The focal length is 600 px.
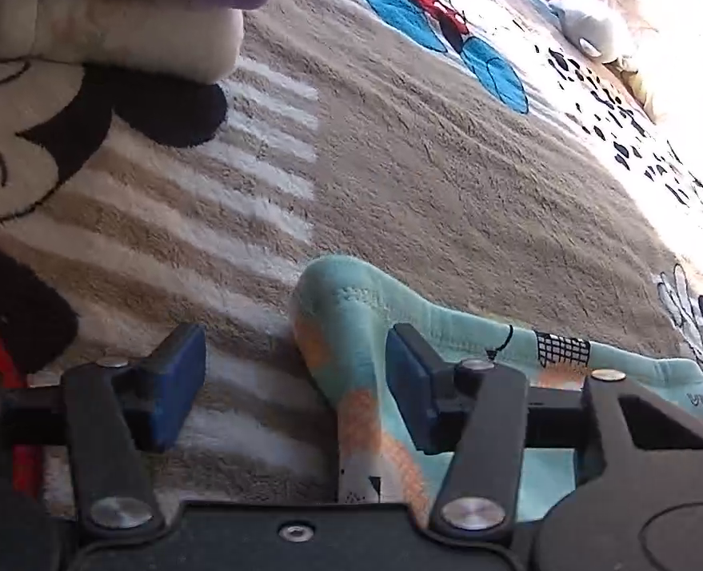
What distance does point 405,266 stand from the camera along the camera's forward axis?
9.95 inches

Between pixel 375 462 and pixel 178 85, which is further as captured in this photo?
pixel 178 85

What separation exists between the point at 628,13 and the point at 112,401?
1207 millimetres

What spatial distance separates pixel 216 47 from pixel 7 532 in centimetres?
21.2

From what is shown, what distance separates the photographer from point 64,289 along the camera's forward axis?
5.97 inches

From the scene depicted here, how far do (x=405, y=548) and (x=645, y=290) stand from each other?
40.2 centimetres

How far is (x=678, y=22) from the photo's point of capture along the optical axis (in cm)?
92.0

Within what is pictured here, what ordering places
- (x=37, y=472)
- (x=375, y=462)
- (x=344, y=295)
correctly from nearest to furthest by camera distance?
1. (x=37, y=472)
2. (x=375, y=462)
3. (x=344, y=295)

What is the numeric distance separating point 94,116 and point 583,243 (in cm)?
30.9

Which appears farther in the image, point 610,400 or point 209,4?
point 209,4

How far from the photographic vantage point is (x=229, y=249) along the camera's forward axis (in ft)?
0.652

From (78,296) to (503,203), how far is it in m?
0.255

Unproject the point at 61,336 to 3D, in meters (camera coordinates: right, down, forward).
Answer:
(-0.076, 0.015, 0.144)

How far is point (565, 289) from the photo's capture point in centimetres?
33.1

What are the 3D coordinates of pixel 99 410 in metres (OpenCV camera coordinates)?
(-0.037, 0.020, 0.083)

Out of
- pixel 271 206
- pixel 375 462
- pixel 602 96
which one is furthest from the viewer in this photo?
pixel 602 96

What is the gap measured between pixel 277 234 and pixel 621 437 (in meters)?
0.157

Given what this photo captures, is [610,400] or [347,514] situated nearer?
[347,514]

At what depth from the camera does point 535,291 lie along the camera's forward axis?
0.307m

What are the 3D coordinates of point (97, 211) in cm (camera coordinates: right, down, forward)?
(-7.8, -2.1, 17.1)

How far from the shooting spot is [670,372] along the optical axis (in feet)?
1.001

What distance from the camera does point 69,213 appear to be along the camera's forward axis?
0.540 feet

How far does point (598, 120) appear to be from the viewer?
61.5cm
